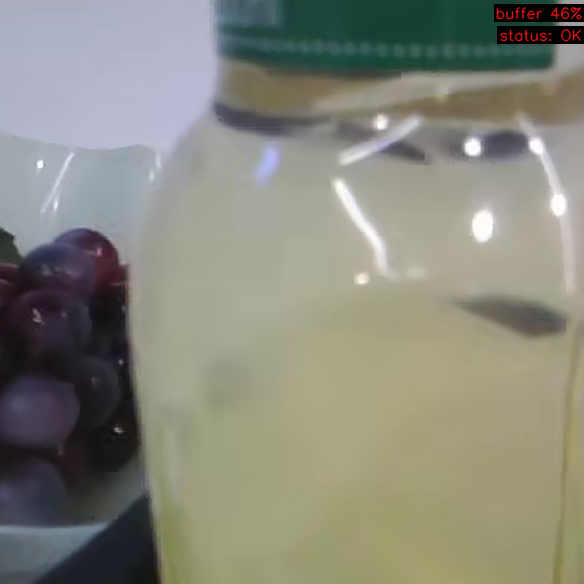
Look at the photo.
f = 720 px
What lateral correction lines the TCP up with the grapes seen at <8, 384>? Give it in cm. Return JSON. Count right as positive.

{"right_cm": -8.7}

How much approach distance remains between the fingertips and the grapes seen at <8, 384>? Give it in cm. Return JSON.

{"value_cm": 5.0}

